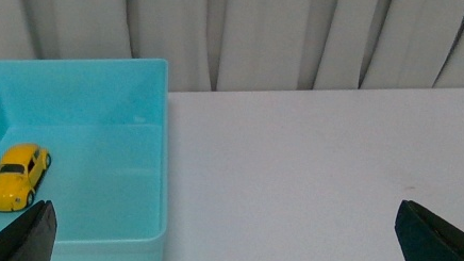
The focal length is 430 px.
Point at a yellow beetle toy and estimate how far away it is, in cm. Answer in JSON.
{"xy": [17, 176], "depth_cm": 44.3}
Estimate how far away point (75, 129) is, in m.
0.60
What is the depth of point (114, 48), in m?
0.62
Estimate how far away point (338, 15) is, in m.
0.61
